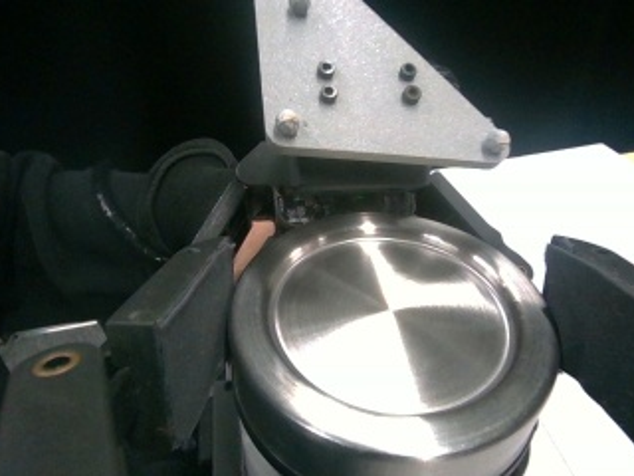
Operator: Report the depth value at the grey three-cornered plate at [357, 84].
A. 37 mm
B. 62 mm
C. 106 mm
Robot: C
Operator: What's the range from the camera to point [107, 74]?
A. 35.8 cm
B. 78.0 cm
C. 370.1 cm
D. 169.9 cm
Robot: B
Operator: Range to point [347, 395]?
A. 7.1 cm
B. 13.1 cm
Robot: A
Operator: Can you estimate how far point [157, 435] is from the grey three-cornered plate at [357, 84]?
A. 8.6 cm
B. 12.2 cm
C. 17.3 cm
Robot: A
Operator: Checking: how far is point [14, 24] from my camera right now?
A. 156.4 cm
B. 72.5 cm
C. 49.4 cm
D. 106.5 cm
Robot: B
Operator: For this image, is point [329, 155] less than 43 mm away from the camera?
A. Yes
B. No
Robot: B
